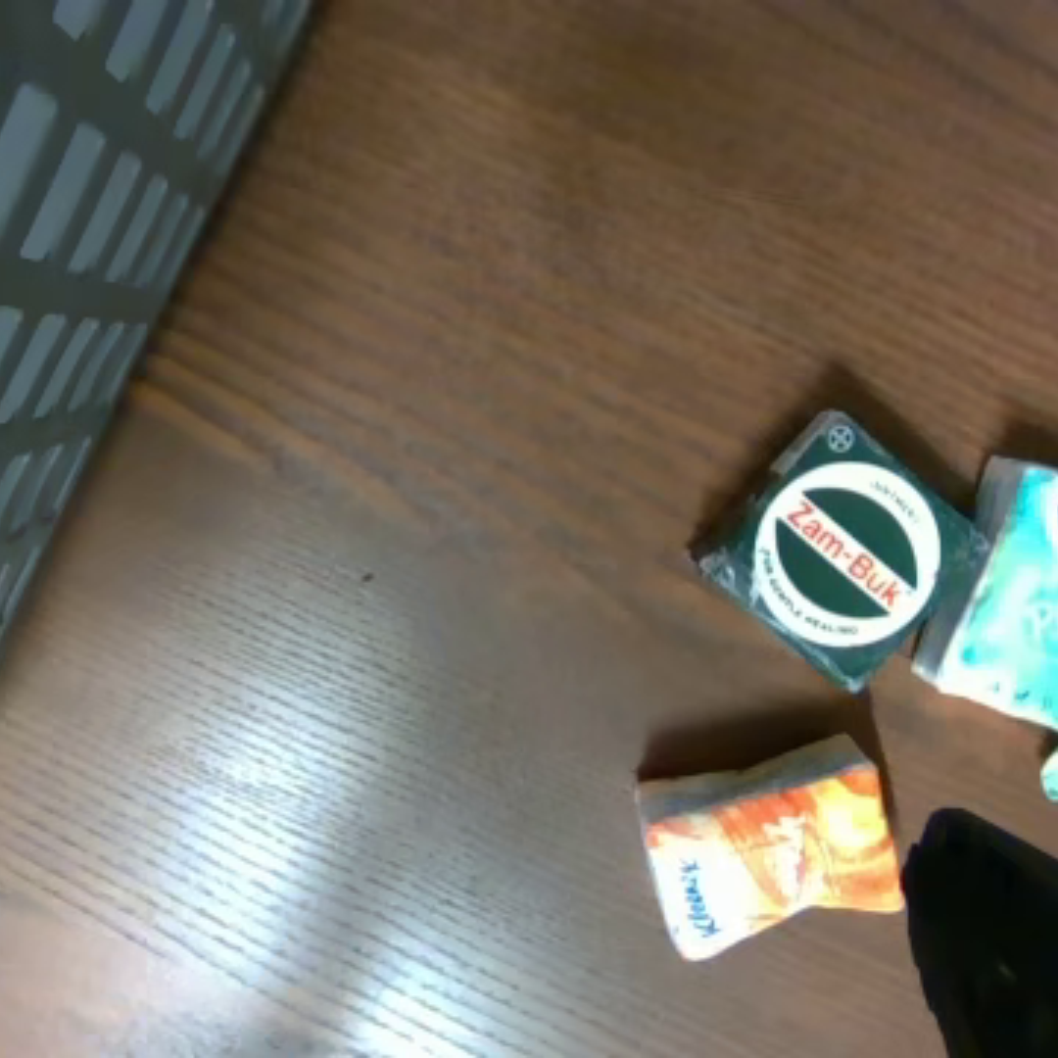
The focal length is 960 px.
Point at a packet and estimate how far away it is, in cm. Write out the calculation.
Position in the image: (765, 836)
Opposite edges: (652, 875), (886, 819)
Size in pixels = sqrt((886 - 652)**2 + (875 - 819)**2) = 241 px
Physical size ~ 7.3 cm
Distance from the camera = focal length * physical size / size in pixels = 960 * 7.3 / 241 = 29.1 cm
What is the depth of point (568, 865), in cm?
33.0
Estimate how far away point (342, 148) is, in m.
0.31
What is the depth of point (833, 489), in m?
0.28
